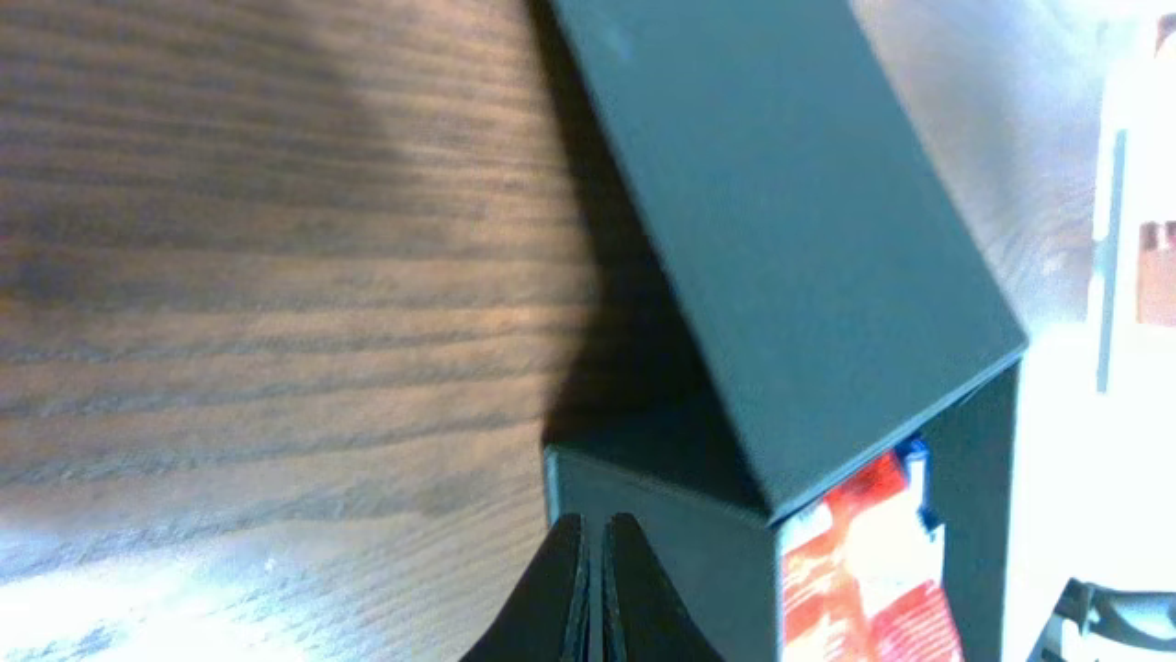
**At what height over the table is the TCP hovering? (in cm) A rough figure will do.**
8

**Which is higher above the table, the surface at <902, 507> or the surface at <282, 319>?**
surface at <902, 507>

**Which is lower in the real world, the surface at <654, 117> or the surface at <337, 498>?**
surface at <337, 498>

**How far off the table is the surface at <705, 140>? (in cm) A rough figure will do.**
4

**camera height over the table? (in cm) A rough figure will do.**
14

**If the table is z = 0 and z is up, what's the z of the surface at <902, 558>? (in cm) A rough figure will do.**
8

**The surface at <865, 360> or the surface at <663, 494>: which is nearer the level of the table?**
surface at <663, 494>

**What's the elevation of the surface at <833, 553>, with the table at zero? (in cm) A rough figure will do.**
7

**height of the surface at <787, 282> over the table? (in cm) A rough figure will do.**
6

